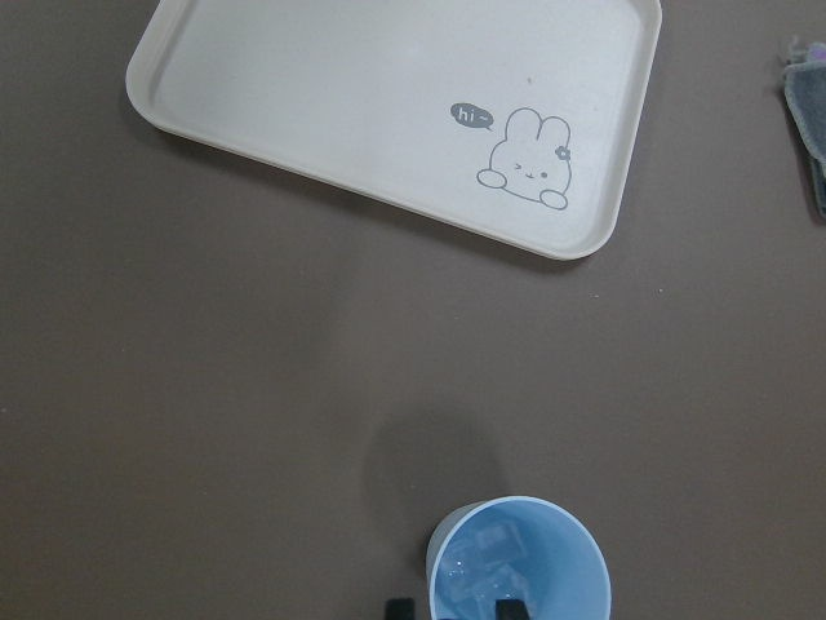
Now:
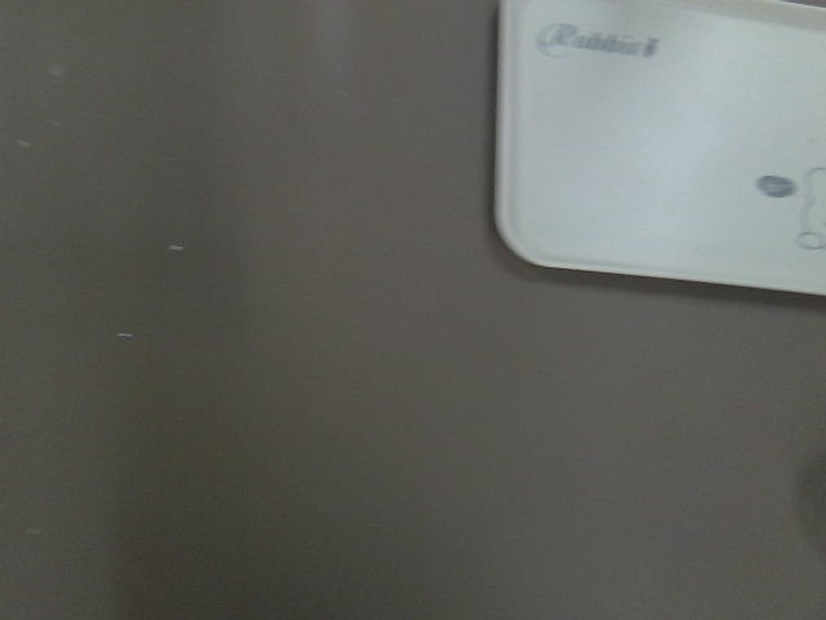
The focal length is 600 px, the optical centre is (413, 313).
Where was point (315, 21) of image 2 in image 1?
out of view
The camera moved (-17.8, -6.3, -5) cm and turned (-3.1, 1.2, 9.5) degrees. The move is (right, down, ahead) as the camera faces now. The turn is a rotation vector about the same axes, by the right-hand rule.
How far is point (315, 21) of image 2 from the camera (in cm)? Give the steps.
Match in image 1: out of view, so can't triangulate
Depth: about 39.2 cm
